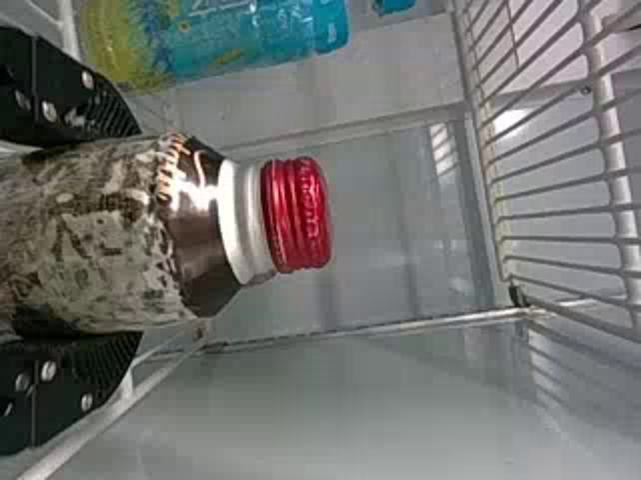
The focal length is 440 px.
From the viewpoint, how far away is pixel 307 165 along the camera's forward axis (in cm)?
14.2

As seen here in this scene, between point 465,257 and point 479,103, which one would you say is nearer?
point 479,103

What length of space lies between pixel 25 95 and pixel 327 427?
0.584 feet

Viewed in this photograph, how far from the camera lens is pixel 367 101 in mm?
407

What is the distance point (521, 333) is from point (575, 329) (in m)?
0.034

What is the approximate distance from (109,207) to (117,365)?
0.055 m

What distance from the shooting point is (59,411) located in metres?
0.116

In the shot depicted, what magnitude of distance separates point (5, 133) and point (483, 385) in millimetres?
236

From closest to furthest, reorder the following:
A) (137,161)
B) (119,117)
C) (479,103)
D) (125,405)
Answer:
(137,161), (119,117), (125,405), (479,103)

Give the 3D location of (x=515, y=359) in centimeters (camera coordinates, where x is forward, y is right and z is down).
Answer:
(27.0, 11.7, 7.2)

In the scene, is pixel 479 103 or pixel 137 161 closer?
pixel 137 161

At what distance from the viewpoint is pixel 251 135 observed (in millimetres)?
415

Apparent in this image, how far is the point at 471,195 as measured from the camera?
425 millimetres

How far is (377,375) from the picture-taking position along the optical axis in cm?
27.2

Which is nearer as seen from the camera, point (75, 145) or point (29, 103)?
point (29, 103)

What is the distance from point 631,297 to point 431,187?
214 mm

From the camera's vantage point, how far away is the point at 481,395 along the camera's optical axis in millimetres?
219

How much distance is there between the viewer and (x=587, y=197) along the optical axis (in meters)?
0.417

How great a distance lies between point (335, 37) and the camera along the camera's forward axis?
26.5 cm

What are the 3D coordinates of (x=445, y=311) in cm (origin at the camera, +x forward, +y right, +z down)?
(43.1, 12.0, 6.9)

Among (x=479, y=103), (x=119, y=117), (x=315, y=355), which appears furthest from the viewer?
(x=479, y=103)

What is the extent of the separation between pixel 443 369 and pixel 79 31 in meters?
0.298

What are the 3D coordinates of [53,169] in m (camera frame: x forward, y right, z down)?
(0.137, -0.089, -0.024)
